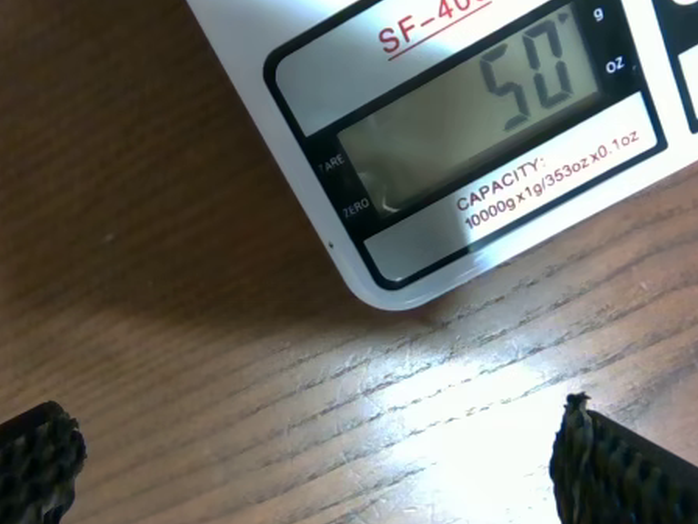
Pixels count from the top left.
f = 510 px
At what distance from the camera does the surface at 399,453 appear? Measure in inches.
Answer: 5.5in
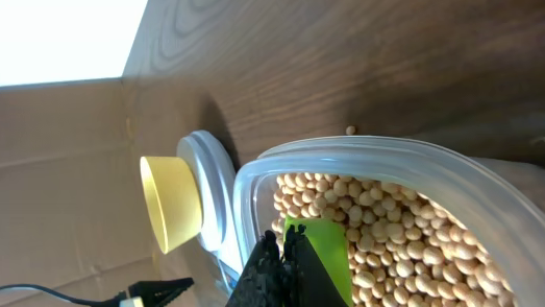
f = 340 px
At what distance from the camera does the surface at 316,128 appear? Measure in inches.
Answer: 9.4in
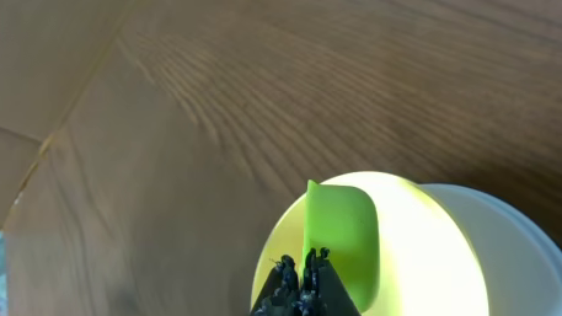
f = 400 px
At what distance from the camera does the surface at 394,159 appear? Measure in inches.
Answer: 11.1in
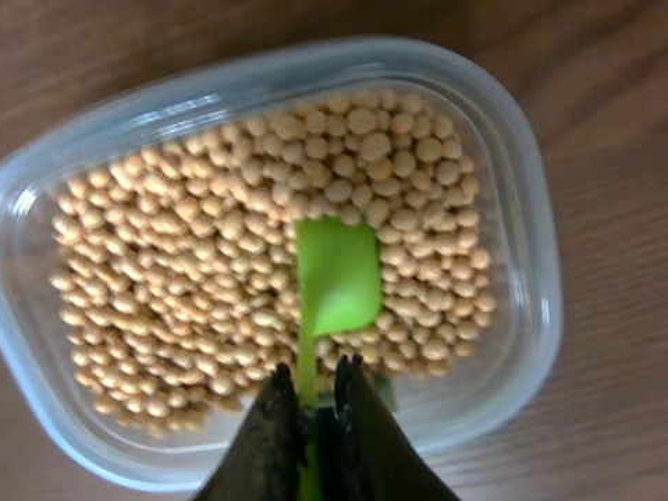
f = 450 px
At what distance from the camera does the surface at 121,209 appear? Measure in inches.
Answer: 5.3in
